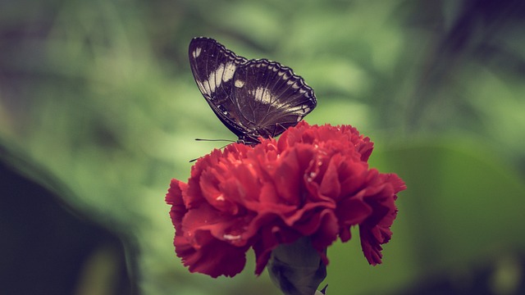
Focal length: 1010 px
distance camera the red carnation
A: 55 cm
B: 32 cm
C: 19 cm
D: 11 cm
B
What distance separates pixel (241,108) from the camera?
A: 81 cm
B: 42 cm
B
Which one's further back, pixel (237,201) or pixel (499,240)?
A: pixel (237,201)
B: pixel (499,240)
B
